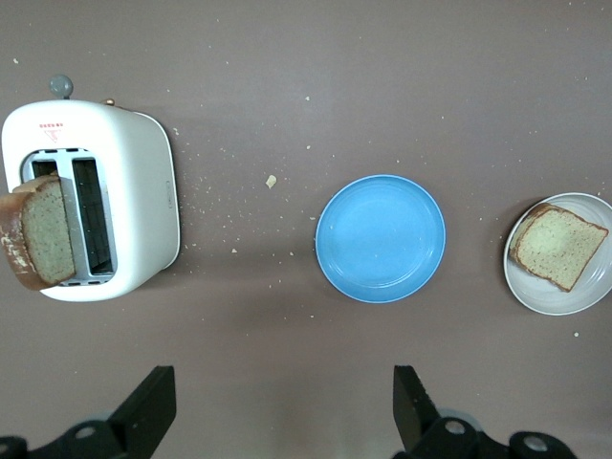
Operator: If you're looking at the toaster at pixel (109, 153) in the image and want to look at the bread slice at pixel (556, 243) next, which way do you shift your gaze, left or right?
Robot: right
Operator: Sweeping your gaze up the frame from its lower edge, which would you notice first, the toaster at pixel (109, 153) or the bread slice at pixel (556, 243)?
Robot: the bread slice
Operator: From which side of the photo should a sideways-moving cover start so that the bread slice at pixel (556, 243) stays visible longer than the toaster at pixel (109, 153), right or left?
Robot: left
